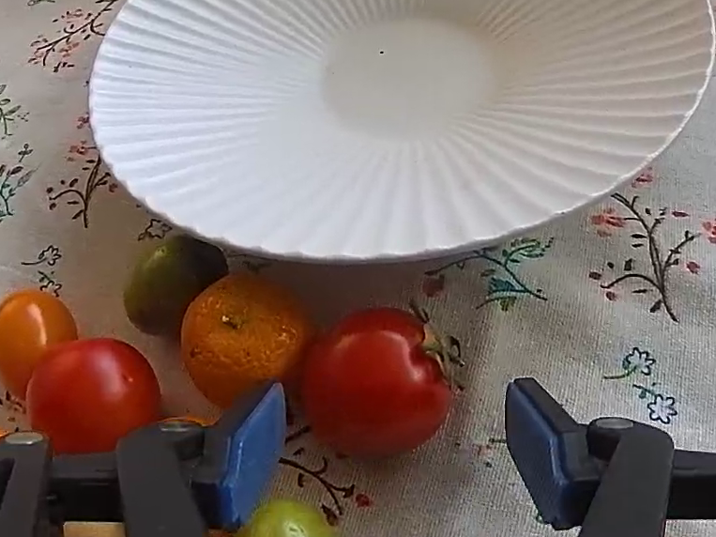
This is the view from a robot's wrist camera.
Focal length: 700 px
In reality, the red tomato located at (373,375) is 0.04 metres wide.
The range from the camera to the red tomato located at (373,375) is 0.16 metres.
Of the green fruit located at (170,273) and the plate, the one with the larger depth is the plate.
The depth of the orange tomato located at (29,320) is 0.19 metres.
